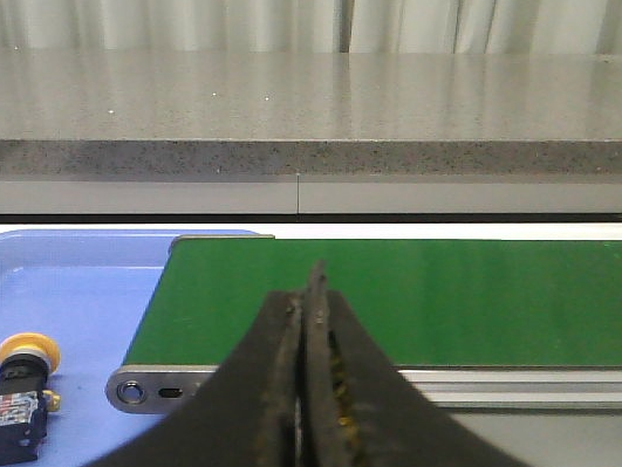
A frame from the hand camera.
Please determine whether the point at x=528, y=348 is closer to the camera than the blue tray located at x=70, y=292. Yes
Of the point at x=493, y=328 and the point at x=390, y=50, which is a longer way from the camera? The point at x=390, y=50
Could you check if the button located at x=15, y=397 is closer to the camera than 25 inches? Yes
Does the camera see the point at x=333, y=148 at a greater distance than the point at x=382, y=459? Yes
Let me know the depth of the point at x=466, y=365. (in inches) Roughly 12.4 inches
